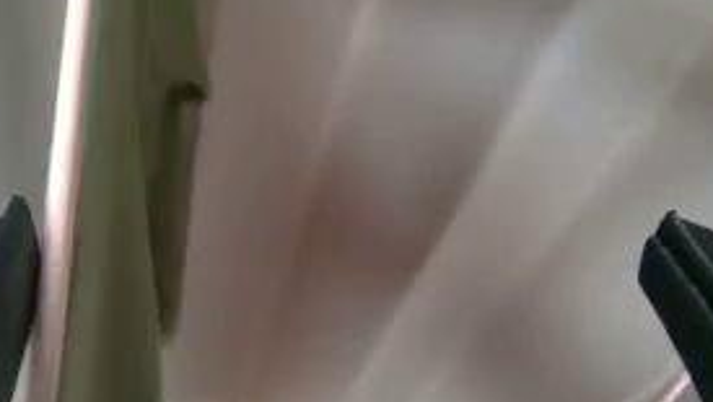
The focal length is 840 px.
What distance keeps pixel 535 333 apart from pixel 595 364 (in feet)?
0.20

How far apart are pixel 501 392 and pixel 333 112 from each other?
1.103ft

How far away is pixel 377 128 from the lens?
1.791ft

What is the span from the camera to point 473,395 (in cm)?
76.5

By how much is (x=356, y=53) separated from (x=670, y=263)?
1.110 feet

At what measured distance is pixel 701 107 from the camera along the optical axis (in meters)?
0.48

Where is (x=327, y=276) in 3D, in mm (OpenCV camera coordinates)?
(-22, 60, 661)

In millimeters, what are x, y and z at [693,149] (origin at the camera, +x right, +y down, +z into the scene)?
(194, -29, 508)

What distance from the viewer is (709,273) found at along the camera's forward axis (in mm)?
192

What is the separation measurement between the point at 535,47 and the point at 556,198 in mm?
119

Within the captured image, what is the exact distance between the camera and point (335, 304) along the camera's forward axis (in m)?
0.69

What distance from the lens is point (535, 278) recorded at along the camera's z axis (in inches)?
24.54

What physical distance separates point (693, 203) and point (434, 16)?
0.669 feet

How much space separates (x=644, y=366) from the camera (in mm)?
689

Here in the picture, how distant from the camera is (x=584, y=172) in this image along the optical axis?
1.754 feet

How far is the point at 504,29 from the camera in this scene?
1.555 feet

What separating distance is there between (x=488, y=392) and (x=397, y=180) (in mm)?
281

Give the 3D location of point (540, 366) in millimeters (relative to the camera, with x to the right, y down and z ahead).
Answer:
(155, 141, 713)
